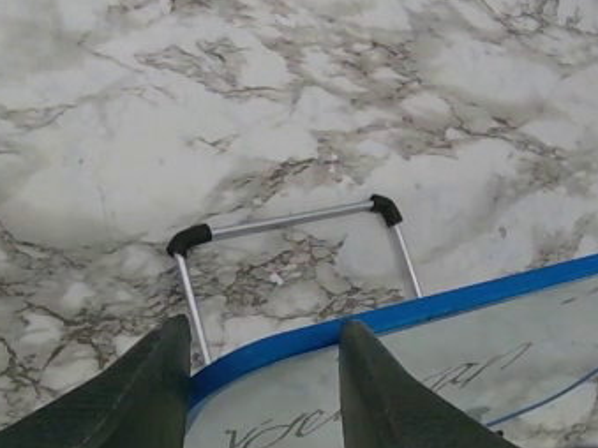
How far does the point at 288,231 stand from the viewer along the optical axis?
41.1cm

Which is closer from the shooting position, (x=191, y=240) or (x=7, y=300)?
(x=7, y=300)

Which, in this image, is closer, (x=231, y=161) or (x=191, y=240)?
(x=191, y=240)

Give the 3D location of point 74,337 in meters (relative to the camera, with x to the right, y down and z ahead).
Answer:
(-0.110, 0.056, 0.336)

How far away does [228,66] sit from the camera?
0.432 metres

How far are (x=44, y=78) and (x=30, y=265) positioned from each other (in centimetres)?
10.5

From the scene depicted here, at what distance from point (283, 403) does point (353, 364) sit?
6.5 cm

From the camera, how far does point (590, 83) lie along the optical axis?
0.596 m

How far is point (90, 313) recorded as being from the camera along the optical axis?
0.344 metres

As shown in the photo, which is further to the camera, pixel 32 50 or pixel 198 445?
pixel 32 50

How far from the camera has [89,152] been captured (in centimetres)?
37.1

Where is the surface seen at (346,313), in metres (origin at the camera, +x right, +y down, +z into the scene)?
(0.028, 0.053, 0.411)

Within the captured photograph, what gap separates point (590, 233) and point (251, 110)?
0.285 metres

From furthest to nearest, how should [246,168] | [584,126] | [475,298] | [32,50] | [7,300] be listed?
[584,126], [246,168], [32,50], [7,300], [475,298]

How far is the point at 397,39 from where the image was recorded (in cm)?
50.7

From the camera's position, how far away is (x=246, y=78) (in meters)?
0.435

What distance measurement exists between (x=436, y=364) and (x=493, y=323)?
0.080 feet

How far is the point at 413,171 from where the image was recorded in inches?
18.56

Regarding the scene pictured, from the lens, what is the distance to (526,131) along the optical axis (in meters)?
0.538

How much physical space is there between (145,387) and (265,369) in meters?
0.046

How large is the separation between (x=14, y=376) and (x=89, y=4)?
0.215m

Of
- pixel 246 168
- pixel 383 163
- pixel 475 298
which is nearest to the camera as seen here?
pixel 475 298

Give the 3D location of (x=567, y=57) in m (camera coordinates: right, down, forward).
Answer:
(0.229, -0.142, 0.594)
